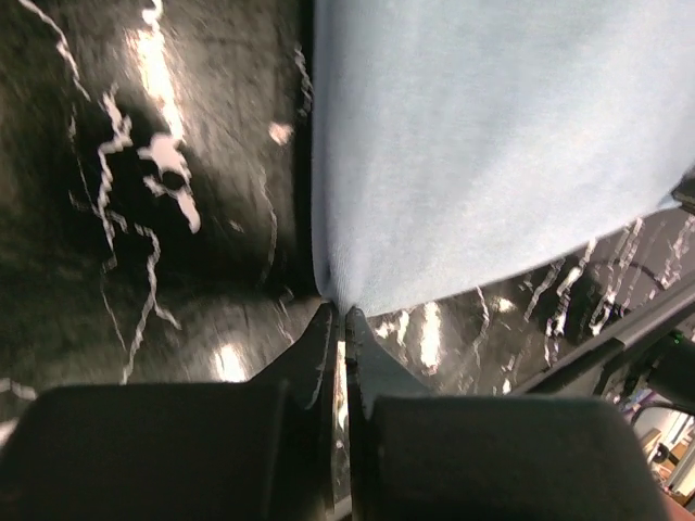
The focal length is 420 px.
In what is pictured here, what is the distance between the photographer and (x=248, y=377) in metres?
0.085

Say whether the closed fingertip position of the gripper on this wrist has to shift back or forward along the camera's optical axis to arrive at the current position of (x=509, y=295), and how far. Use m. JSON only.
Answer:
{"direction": "forward", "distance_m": 0.080}

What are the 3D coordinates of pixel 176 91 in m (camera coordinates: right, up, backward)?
(-0.041, 0.041, -0.100)

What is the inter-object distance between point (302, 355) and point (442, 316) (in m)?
0.119

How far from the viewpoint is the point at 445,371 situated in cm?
22.8

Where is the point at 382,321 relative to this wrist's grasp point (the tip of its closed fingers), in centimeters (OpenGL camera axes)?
(1.6, -0.5, -2.9)

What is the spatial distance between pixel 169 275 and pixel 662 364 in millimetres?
465

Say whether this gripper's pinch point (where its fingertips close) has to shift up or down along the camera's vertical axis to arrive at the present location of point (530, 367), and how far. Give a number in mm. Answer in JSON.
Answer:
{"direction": "down", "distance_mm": 51}

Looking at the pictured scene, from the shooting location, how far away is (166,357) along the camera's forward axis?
130mm

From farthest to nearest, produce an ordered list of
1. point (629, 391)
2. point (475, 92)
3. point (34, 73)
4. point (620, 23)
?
point (629, 391) > point (620, 23) > point (475, 92) > point (34, 73)

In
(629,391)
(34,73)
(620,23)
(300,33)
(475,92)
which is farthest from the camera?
(629,391)

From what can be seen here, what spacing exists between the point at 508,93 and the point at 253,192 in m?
0.090

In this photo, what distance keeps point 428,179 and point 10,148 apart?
110mm

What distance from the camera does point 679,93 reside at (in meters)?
0.209

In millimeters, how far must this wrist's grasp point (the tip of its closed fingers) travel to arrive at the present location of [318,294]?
13

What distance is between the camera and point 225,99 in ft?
0.352

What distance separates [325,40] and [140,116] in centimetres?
5.1

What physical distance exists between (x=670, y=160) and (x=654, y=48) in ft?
0.281

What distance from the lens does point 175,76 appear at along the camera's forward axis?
99mm

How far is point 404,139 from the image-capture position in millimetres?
128

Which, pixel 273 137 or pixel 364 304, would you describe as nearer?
pixel 273 137

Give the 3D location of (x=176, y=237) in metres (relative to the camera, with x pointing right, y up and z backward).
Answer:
(-0.047, 0.008, -0.116)

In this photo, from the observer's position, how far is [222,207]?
0.391 feet

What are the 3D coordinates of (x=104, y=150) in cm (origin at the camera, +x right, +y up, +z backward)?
(-5.7, 2.7, -9.8)

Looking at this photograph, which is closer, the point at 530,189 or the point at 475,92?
the point at 475,92

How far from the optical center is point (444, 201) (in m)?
0.147
